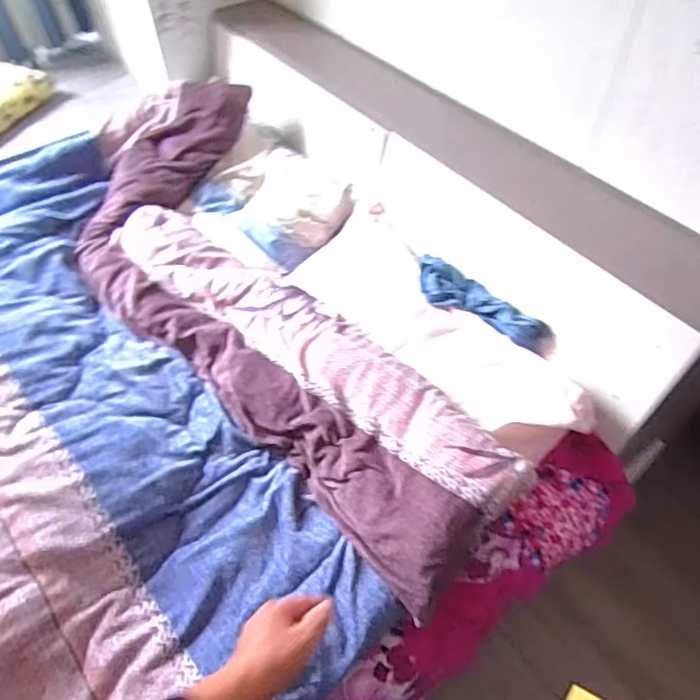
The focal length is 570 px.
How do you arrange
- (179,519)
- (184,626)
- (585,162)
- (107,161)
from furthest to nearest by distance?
1. (107,161)
2. (585,162)
3. (179,519)
4. (184,626)

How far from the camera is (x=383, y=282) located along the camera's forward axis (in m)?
1.199

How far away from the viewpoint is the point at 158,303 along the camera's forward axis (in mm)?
1207

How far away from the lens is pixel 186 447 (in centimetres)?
101.0

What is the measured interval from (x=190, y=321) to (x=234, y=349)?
4.63 inches

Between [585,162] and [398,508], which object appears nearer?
[398,508]

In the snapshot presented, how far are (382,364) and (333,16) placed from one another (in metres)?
1.005

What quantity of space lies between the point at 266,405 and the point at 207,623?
0.366 meters

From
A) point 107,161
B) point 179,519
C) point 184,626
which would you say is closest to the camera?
point 184,626

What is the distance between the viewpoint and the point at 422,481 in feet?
2.799

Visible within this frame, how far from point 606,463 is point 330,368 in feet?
1.742

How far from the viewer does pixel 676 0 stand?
80.4 centimetres

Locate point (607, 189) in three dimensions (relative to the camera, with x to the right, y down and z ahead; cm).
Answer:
(45.8, -28.5, 100.6)

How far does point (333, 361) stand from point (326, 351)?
0.026 meters

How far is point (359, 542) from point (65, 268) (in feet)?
2.986

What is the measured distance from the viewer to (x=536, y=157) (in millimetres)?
1070

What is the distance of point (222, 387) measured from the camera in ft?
3.627

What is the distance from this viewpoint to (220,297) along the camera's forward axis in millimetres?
1192

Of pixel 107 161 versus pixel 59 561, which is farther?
pixel 107 161

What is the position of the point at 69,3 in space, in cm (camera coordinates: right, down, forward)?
(-87.3, -107.8, 177.2)

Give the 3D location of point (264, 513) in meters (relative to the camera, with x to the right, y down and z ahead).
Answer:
(-0.144, 0.275, 0.947)

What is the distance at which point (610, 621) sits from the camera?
1.305 metres
